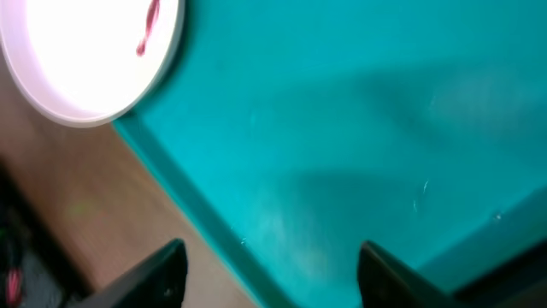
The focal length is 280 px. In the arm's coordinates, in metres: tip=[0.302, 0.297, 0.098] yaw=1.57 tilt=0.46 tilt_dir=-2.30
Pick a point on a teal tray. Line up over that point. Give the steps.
Teal tray: at (337, 128)
Where the gripper would land: (324, 185)
Offset right in the image ≈ 0.007 m
Offset up in the image ≈ 0.039 m
Image right, in the arm's axes = (cos(yaw), sin(yaw)) = (cos(1.57), sin(1.57)) = (0.001, 1.000)
Image up, in the arm's axes = (-sin(yaw), cos(yaw)) = (-1.000, 0.001)
Move = offset right · image right + offset up · image up = 0.007 · (0.001, 1.000) + 0.039 · (-1.000, 0.001) = (-0.039, 0.007) m
Target = tip + move = (0.302, 0.297) + (-0.039, 0.007) = (0.263, 0.304) m
Length of the move = √((-0.039)² + 0.007²) = 0.040 m
Already lined up (within 0.02 m)? 0.040 ≥ 0.02, so no
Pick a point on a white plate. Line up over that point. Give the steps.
White plate: at (82, 75)
Where the gripper would land: (324, 185)
Offset right in the image ≈ -0.226 m
Offset up in the image ≈ 0.084 m
Image right, in the arm's axes = (cos(yaw), sin(yaw)) = (cos(1.57), sin(1.57)) = (0.001, 1.000)
Image up, in the arm's axes = (-sin(yaw), cos(yaw)) = (-1.000, 0.001)
Move = offset right · image right + offset up · image up = -0.226 · (0.001, 1.000) + 0.084 · (-1.000, 0.001) = (-0.084, -0.226) m
Target = tip + move = (0.302, 0.297) + (-0.084, -0.226) = (0.218, 0.071) m
Length of the move = √((-0.084)² + (-0.226)²) = 0.241 m
Already lined up (within 0.02 m)? 0.241 ≥ 0.02, so no
